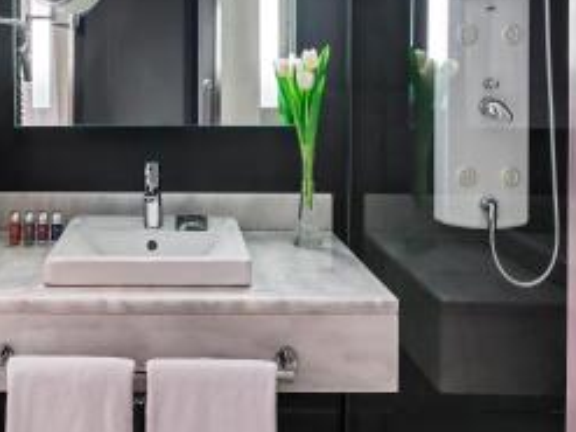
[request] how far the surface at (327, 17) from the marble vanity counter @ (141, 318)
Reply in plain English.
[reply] They're about 1.07 m apart.
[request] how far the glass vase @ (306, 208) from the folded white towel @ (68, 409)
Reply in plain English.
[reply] They're about 0.85 m apart.
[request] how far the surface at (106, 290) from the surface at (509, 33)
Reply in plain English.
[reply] They're about 1.05 m apart.
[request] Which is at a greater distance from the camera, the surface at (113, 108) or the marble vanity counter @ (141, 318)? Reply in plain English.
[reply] That's the surface at (113, 108).
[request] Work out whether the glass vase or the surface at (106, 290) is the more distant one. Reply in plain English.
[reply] It's the glass vase.
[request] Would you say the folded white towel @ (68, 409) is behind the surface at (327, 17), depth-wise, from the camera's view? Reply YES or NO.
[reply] NO.
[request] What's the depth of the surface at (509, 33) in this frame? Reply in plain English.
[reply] The surface at (509, 33) sits about 1.99 m away.
